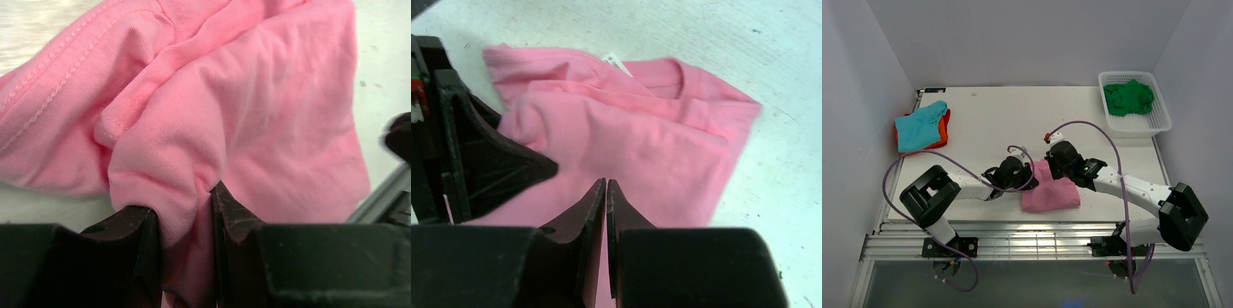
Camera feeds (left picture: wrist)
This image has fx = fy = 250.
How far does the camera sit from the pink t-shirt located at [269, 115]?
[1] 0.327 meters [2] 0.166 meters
[2]
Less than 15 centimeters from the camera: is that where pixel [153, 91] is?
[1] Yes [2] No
[1]
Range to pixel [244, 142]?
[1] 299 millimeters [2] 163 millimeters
[2]
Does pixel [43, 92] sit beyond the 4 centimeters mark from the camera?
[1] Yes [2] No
[1]
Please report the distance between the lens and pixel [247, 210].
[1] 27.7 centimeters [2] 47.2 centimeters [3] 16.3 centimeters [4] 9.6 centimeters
[4]
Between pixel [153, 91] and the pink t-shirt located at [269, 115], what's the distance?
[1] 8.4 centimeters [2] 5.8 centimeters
[1]
